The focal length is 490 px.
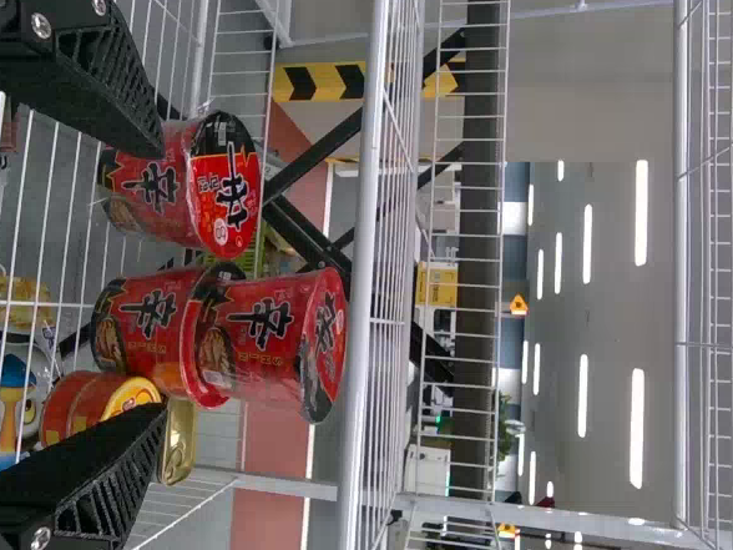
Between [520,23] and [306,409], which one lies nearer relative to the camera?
[306,409]

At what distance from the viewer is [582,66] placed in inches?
59.59

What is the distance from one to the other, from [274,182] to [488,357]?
1.320ft

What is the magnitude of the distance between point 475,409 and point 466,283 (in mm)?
142

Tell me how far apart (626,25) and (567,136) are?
1.656ft

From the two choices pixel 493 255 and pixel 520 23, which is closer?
pixel 493 255

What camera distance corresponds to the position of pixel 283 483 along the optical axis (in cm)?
53.0

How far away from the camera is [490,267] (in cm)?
56.1

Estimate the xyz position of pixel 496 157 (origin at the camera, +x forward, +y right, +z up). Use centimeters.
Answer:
(57.6, 15.2, 13.7)

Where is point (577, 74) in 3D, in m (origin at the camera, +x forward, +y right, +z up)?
(1.515, 0.650, 0.620)

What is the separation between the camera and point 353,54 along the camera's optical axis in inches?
66.69

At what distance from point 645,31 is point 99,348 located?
1.703 metres

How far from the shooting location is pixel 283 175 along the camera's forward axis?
73.5 centimetres

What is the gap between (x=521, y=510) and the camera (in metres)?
0.498

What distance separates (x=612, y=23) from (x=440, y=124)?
2.119 ft

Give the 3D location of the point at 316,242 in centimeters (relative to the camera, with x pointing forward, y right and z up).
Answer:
(74.9, -7.7, 4.9)

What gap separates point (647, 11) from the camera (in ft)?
4.888

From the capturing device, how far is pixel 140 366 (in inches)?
17.59

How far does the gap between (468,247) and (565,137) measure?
163.6 cm

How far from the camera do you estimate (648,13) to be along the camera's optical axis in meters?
1.489
